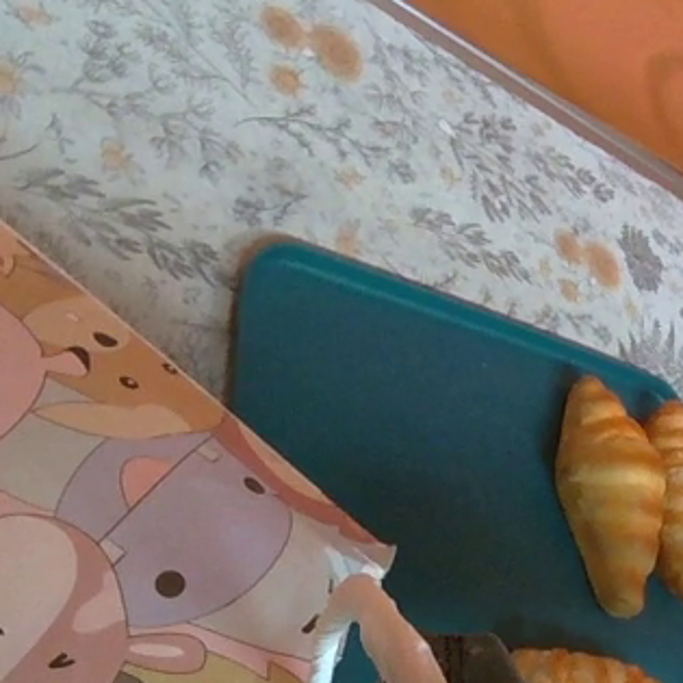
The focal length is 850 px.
The object referred to as the golden croissant near (610,473) is roughly 5.5 in long.
The true width of the golden croissant near (610,473) is 2.6 in.
